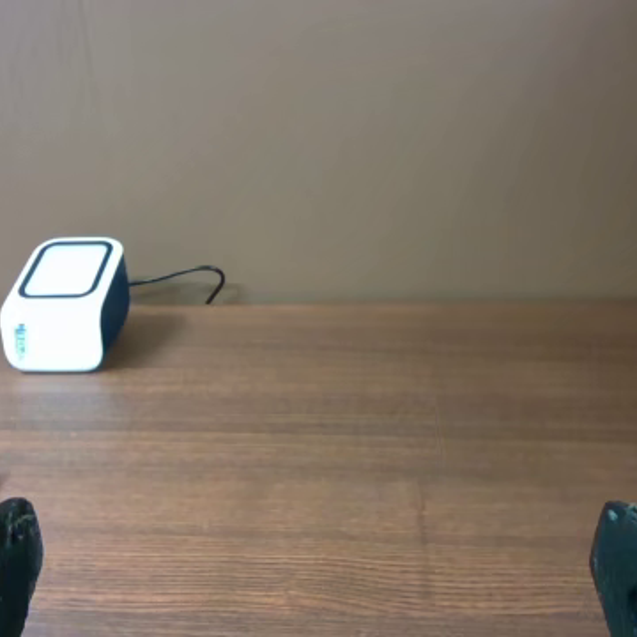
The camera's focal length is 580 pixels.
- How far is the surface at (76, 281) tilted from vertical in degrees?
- around 71 deg
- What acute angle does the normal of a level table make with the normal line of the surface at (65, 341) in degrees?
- around 88 deg
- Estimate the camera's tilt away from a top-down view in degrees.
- around 65 deg
